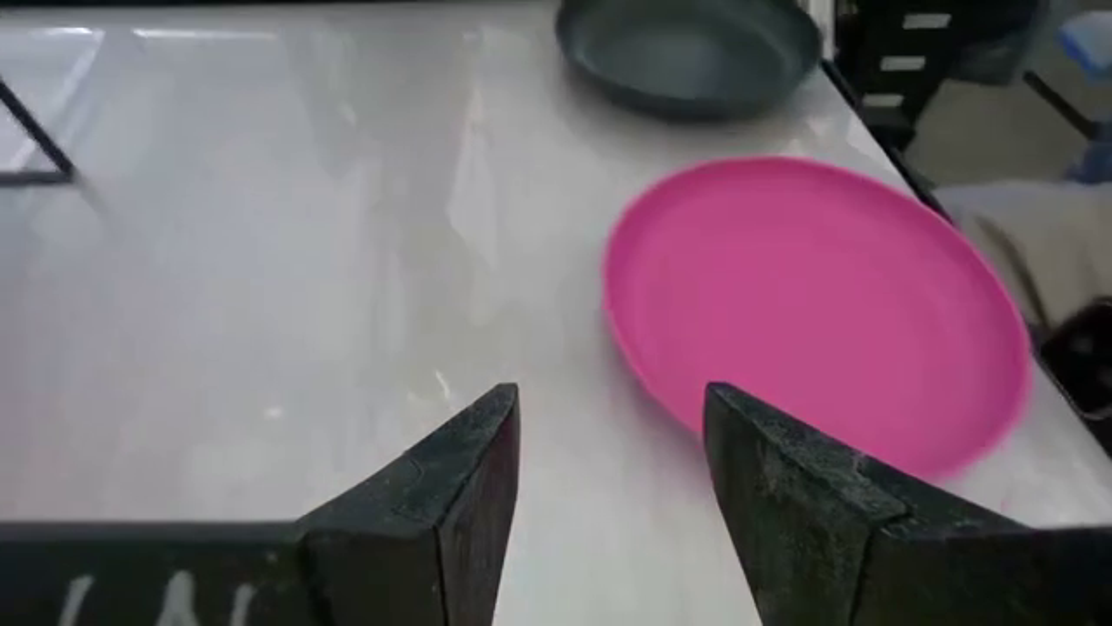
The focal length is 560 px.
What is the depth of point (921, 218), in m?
0.299
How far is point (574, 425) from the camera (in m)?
0.253
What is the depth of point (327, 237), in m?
0.312
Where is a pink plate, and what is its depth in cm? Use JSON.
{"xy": [817, 313], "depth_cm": 28.5}
